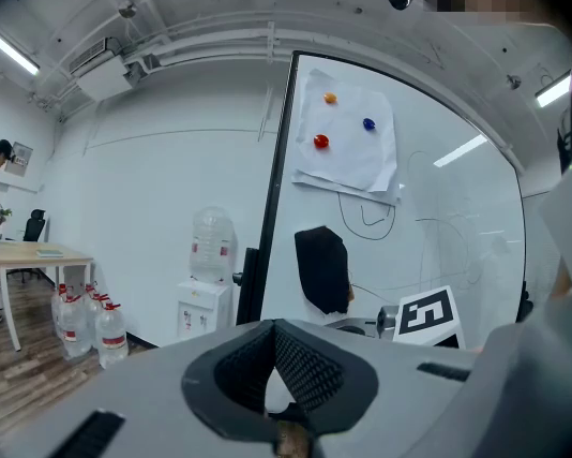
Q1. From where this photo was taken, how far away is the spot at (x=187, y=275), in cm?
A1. I'd estimate 104.0 centimeters.

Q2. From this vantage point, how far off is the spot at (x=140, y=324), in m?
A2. The camera is 0.979 meters from the spot at (x=140, y=324).

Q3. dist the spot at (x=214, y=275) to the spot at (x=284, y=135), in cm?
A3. It comes to 95.1 centimeters.

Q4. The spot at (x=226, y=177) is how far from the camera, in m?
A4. 1.210 meters, roughly.

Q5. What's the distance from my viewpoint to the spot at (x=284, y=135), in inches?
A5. Depth: 11.7 inches.

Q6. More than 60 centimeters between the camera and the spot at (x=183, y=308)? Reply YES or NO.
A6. YES

